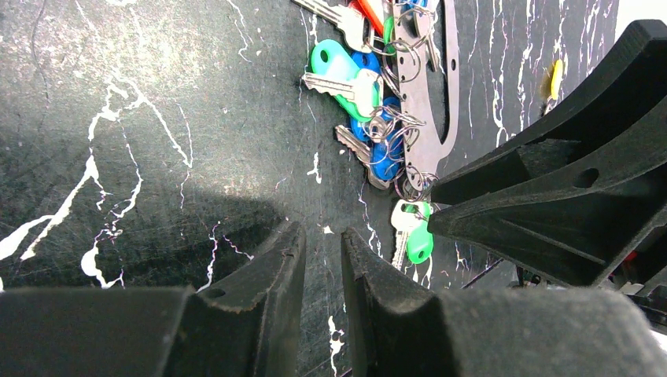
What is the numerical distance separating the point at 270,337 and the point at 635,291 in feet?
0.571

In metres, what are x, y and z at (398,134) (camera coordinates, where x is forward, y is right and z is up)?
(0.198, 0.041, 0.033)

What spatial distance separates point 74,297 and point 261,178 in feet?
0.401

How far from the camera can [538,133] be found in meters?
0.164

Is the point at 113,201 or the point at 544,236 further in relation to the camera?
the point at 544,236

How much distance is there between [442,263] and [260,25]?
0.216 metres

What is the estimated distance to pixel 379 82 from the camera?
0.606ft

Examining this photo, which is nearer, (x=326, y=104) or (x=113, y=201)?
(x=113, y=201)

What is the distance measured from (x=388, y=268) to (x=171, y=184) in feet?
0.286

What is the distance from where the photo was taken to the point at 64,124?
0.347 ft

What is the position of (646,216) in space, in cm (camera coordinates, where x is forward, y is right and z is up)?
(12.5, 11.9, -0.9)

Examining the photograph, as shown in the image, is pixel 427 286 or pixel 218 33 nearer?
pixel 218 33

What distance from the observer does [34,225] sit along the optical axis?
0.343 ft

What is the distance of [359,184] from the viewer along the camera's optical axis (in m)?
0.196

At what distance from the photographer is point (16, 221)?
0.334 ft

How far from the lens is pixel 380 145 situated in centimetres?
19.6

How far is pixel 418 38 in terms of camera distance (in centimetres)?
21.0

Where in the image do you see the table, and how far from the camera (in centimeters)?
[118, 94], 11.4 centimeters
